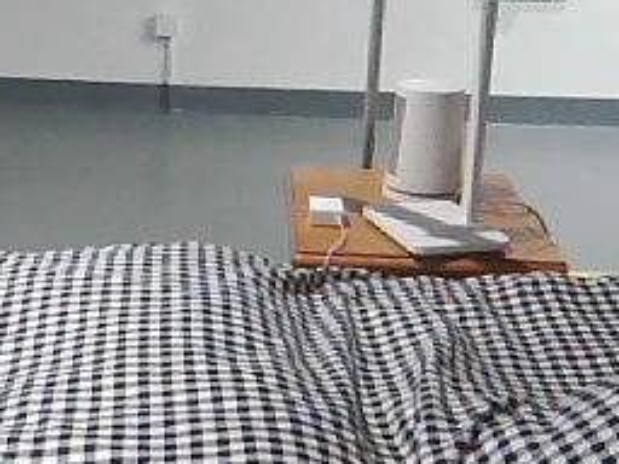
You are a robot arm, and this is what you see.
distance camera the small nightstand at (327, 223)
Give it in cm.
183 cm.

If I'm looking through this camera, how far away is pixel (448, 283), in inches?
59 in.

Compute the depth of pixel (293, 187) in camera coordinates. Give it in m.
2.06 m.

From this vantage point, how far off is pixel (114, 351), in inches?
45 in.

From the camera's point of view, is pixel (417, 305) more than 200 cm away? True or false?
False.

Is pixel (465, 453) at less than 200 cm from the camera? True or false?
True.

